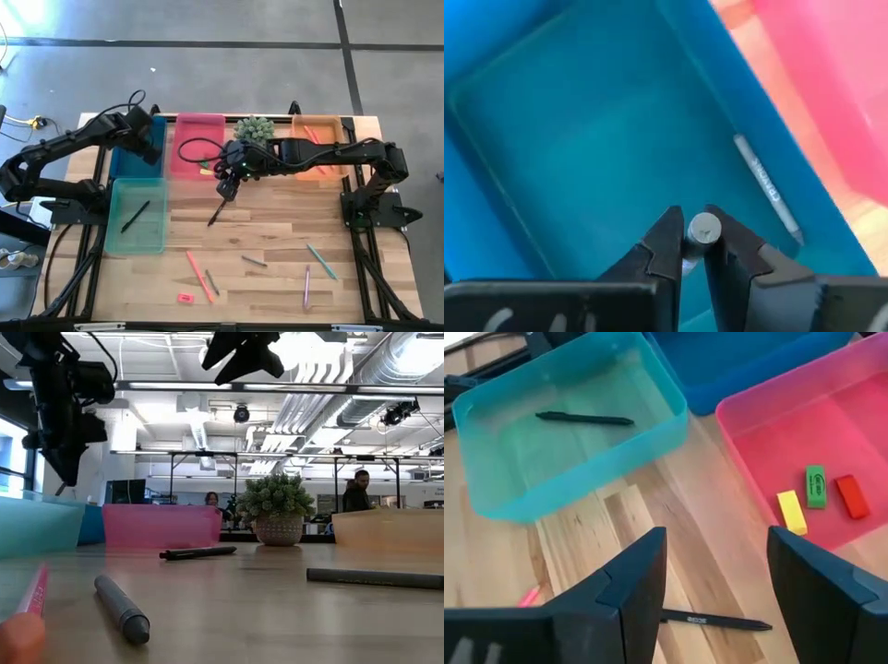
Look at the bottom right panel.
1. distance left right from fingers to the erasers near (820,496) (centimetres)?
From here, 13.0 centimetres to the right.
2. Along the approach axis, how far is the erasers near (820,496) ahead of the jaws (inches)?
The erasers near (820,496): 9.1 inches.
